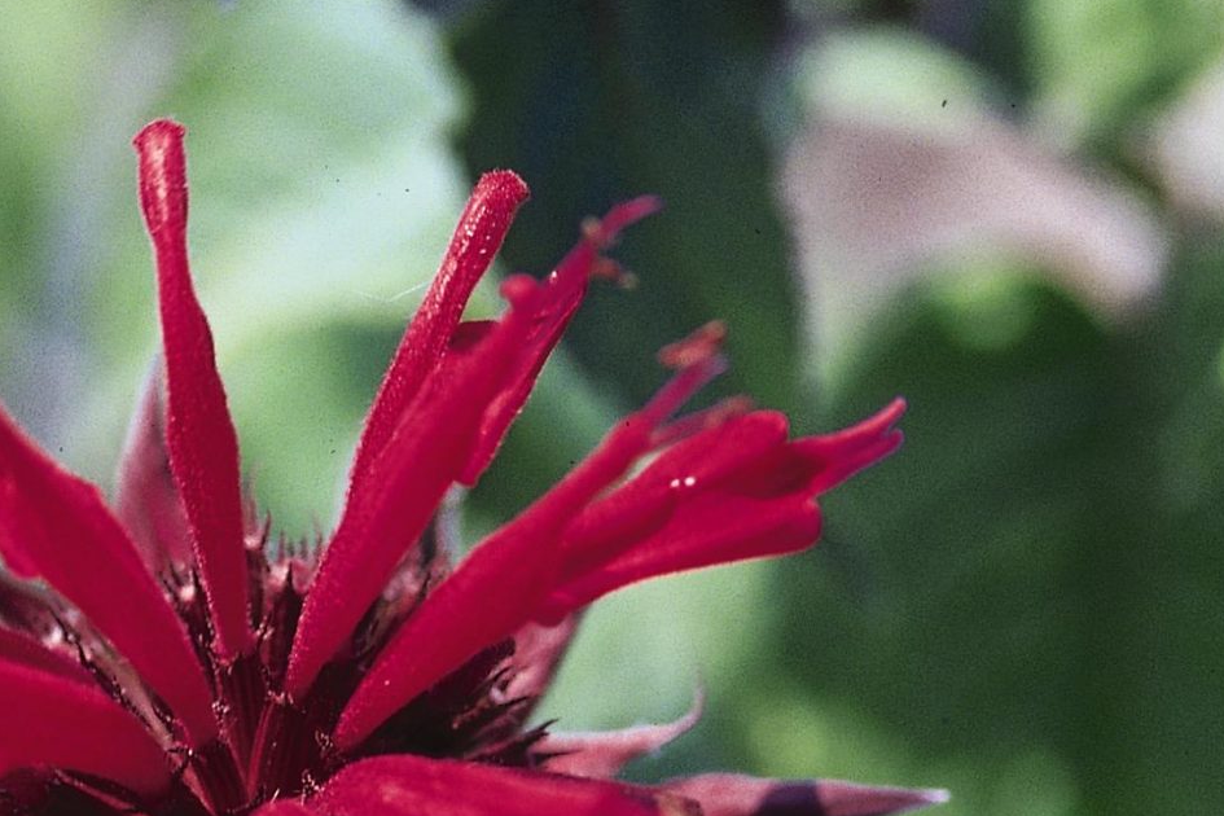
Work out how far the tubular red petal at (197, 396) is from the camera's viewpoint.
(A) 28.5 cm
(B) 19.4 cm
(C) 9.1 cm
(D) 13.3 cm

B

